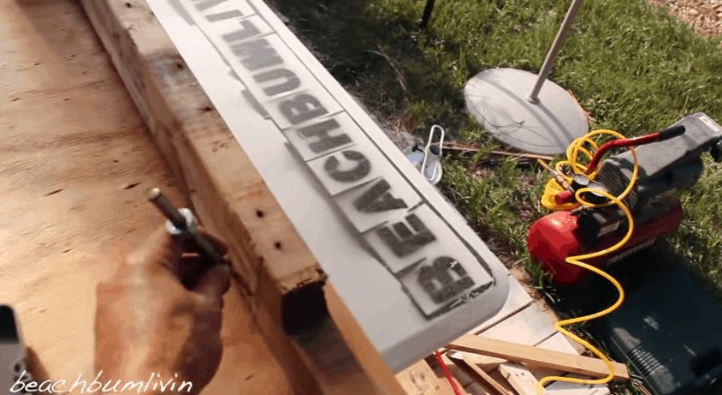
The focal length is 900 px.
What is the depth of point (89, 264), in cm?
155.4
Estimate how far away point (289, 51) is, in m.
2.349
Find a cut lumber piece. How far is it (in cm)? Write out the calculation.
Location: (539, 357)
Endpoints: (450, 344), (628, 373)
Apparent size = sqrt((628 - 450)^2 + (373 - 344)^2) = 180 px
Actual size ≈ 48.0 cm
Distance = focal length * actual size / apparent size = 900 * 48.0 / 180 = 240.0 cm
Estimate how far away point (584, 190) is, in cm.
246.4
